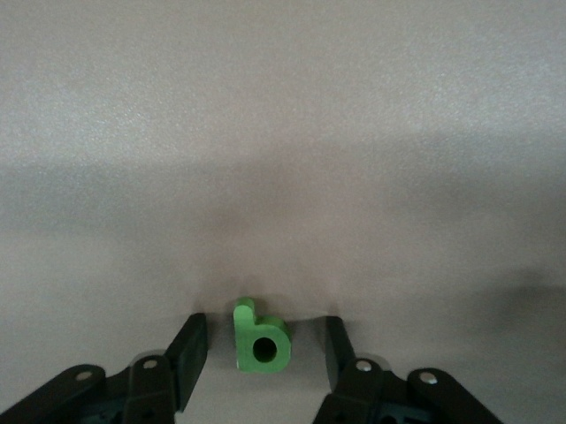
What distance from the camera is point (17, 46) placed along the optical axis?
0.435 feet

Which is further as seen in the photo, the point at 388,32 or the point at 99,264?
the point at 99,264

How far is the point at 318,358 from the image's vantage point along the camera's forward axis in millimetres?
155

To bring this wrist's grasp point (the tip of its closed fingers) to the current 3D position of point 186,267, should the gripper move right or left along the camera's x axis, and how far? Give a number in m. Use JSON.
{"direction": "left", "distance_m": 0.033}

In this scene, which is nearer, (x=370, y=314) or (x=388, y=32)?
(x=388, y=32)

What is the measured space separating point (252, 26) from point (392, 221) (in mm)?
94

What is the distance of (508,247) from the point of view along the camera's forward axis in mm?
143

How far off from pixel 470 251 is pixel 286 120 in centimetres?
9.4

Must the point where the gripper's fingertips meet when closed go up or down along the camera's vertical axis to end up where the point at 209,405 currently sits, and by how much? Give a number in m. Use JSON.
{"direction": "down", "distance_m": 0.028}

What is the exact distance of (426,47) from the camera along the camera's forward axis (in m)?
0.129

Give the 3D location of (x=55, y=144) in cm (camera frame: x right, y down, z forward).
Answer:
(-9.5, -2.9, 13.9)

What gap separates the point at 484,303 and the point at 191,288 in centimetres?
12.7

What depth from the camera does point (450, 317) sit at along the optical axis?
0.149m

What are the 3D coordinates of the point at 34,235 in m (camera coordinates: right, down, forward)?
(-0.109, 0.008, 0.147)

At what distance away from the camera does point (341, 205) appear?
0.141 m

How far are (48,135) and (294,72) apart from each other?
10.3cm

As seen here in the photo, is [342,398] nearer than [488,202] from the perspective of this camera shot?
Yes

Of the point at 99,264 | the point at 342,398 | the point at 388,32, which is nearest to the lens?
the point at 342,398

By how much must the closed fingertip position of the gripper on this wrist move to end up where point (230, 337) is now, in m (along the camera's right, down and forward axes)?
(-0.015, -0.007, -0.010)

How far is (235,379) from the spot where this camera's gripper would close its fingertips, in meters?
0.020

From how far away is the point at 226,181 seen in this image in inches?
5.53

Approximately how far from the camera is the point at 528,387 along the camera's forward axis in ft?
0.507

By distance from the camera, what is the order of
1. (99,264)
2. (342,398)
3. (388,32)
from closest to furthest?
(342,398) → (388,32) → (99,264)

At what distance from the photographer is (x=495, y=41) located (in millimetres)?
128

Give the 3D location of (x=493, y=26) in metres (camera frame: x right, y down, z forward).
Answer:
(0.077, -0.071, 0.127)

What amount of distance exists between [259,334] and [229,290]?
23 millimetres

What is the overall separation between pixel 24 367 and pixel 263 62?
0.573 feet
